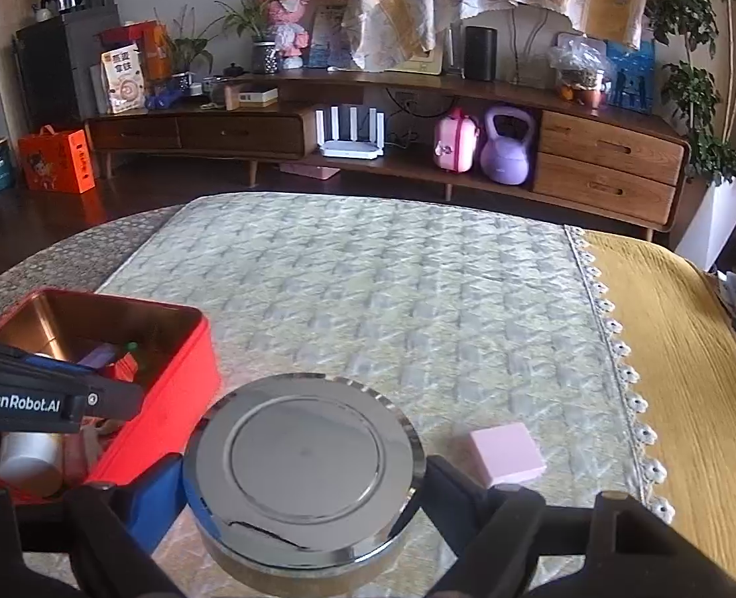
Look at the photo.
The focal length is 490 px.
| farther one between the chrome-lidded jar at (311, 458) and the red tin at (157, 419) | the red tin |
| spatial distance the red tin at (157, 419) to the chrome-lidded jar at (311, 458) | 18.7 cm |
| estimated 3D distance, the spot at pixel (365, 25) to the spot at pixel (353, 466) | 182.9 cm |
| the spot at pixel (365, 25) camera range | 162.0 cm |
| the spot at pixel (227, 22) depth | 181.9 cm |
